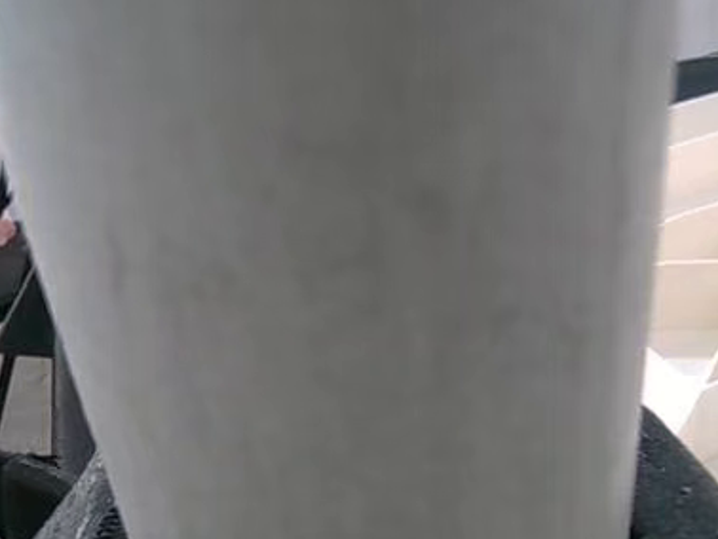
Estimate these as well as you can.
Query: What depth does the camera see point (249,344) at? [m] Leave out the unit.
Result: 0.048
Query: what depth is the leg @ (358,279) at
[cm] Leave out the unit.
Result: 4.7
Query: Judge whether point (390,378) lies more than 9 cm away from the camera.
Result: No
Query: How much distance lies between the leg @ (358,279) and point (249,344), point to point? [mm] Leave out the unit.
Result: 8
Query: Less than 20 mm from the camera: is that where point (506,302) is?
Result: No
